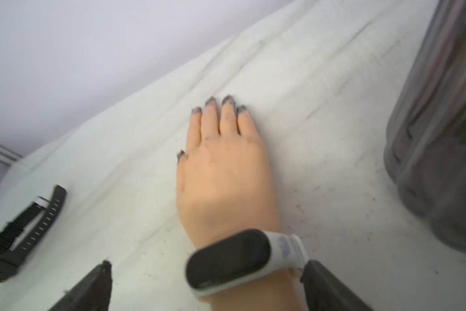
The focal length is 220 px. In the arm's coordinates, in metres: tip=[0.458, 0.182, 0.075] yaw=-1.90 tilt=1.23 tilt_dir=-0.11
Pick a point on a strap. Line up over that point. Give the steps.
Strap: pixel (0, 267)
Spot straight below the gripper: (210, 276)
Offset right in the image ≈ -0.321 m
Offset up in the image ≈ 0.046 m
Image right, in the arm's axes = (cos(yaw), sin(yaw)) = (cos(-1.90), sin(-1.90)) = (-0.323, -0.946)
Image up, in the arm's axes = (-sin(yaw), cos(yaw)) = (0.946, -0.323)
Move = offset right · image right + offset up · image up = -0.321 · (-0.323, -0.946) + 0.046 · (0.946, -0.323) = (0.147, 0.289) m
Target = tip + move = (0.458, 0.182) + (0.147, 0.289) = (0.605, 0.471) m
Length of the move = √(0.147² + 0.289²) = 0.324 m
Lined up before moving (within 0.02 m)? 0.324 ≥ 0.02, so no
